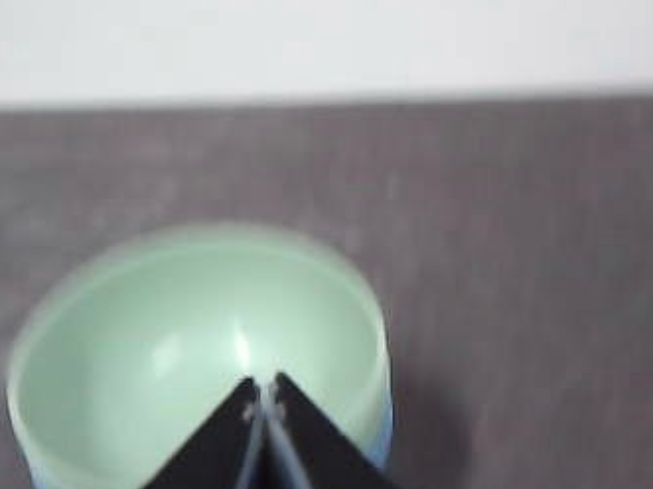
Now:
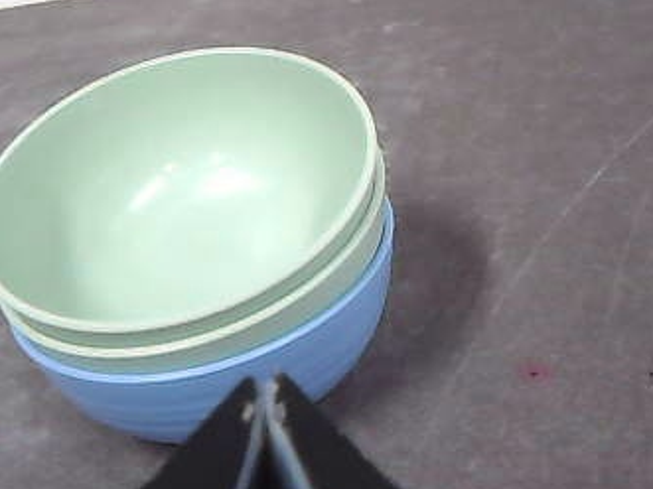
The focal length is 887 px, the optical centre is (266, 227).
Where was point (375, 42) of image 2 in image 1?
[379, 200]
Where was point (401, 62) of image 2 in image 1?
[402, 224]
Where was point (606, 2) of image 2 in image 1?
[594, 194]
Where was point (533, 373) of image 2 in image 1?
out of view
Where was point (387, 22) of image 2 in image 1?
[391, 181]
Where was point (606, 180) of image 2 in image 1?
[584, 377]
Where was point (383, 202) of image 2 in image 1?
[386, 396]
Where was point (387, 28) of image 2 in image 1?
[391, 187]
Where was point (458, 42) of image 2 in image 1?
[456, 212]
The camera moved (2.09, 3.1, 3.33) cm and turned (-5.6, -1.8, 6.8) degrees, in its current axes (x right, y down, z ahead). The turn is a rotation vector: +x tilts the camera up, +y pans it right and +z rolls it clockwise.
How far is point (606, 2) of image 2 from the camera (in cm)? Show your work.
In image 1: (594, 194)
Lens distortion: small
With the camera's turn undone = (594, 194) rotated by (5.6, 1.8, -6.8) degrees = (618, 64)
Shift in y = 64 - 2 = 62 px
Pixels from centre = 64 - 227 = -163 px
Depth = (focal length × move down - pixels from centre × move ahead) / shift = (887 × 3.1 - (-163) × 3.33) / 62 = (2749.7 - (-542.79)) / 62 = 3292.49 / 62 = 53.1 cm
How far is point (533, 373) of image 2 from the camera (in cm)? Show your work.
In image 1: out of view, so can't triangulate
Estimated depth ≈ 29.9 cm
